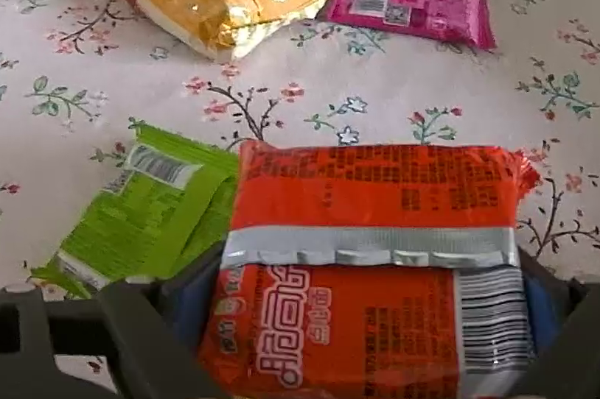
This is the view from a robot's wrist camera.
Which way, right or left in the camera's view, would the orange packet at 318,204 move if kicked on the side turned toward the green snack packet at 166,207? right
If the orange packet at 318,204 is struck on the side facing toward the green snack packet at 166,207, which way does it get knocked from the camera's view, left or right? right
Pulled directly away from the camera, would the green snack packet at 166,207 lead the way ahead of the orange packet at 318,204? yes
